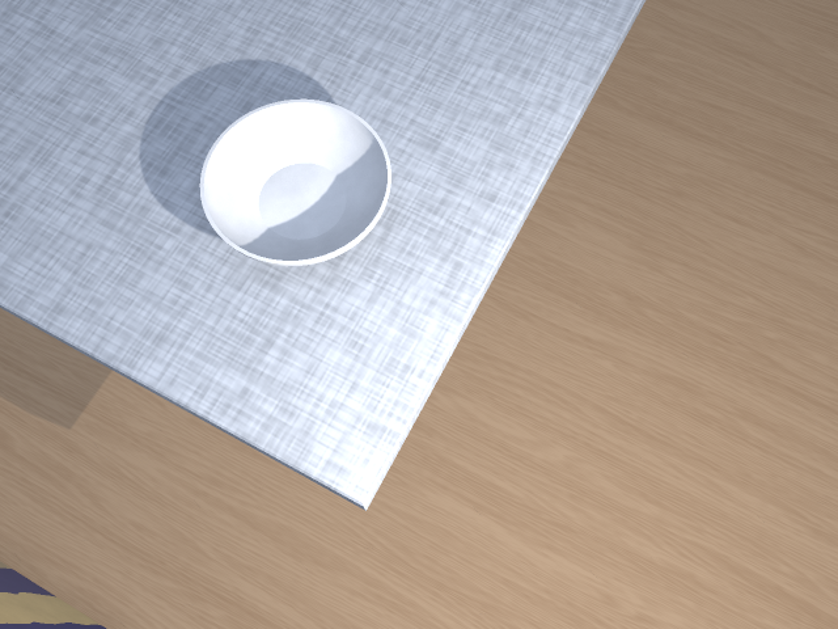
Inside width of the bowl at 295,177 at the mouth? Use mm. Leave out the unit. 168
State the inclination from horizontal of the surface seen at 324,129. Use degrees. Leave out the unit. 42
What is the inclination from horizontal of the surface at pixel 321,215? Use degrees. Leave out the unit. 0
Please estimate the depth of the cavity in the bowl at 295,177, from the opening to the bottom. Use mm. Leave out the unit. 40
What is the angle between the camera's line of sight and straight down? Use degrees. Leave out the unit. 22
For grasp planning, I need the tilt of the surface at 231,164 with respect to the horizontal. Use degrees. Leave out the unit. 44
